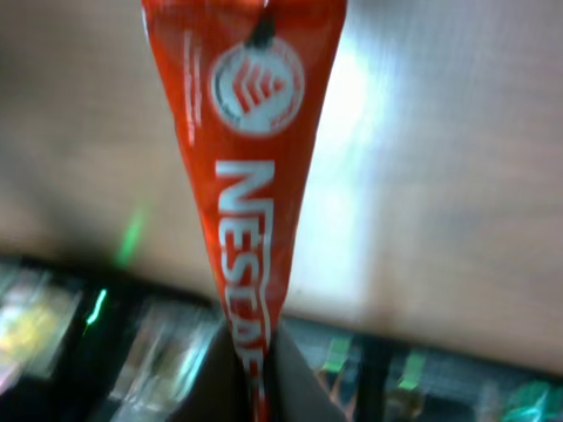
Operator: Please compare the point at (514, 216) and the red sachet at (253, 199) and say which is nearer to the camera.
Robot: red sachet at (253, 199)
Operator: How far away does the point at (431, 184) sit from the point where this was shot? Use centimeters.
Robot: 16.1
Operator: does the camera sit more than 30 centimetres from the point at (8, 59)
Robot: No.
